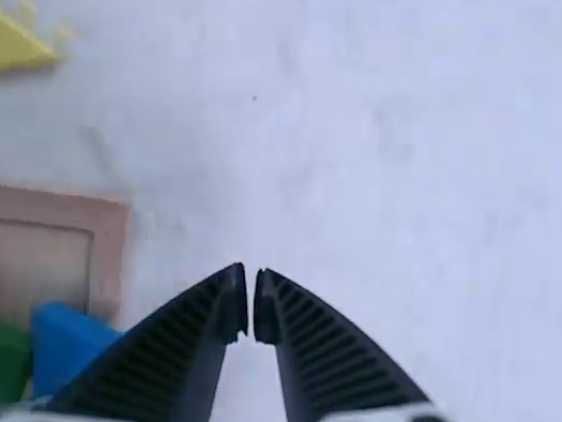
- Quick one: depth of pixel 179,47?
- 5.4 inches
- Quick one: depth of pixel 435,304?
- 6.1 inches
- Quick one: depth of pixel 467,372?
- 6.3 inches
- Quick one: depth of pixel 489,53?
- 5.4 inches
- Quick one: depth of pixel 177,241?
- 5.9 inches
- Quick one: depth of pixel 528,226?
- 5.8 inches
